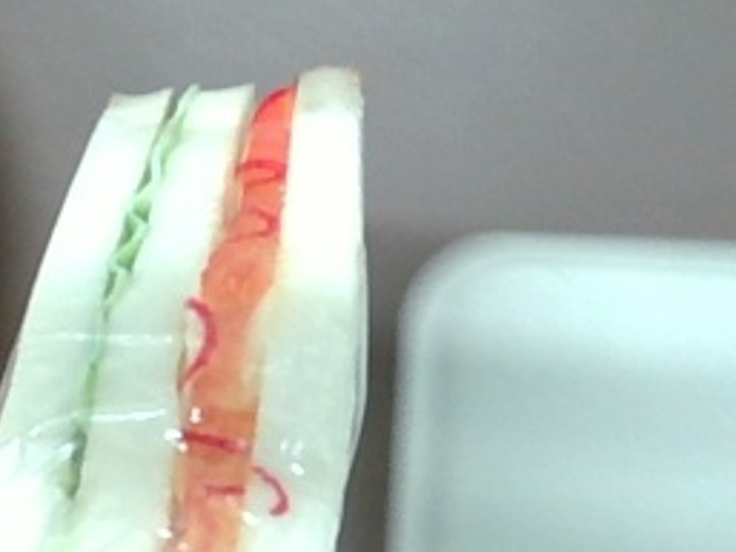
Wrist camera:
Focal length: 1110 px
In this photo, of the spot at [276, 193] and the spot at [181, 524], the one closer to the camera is the spot at [181, 524].
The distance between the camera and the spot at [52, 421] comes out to 14.2 centimeters.
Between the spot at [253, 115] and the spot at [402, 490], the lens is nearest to the spot at [253, 115].
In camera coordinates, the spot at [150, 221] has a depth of 17.1 centimeters.
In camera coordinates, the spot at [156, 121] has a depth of 19.1 centimeters.
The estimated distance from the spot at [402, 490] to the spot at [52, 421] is 27.4 centimeters.
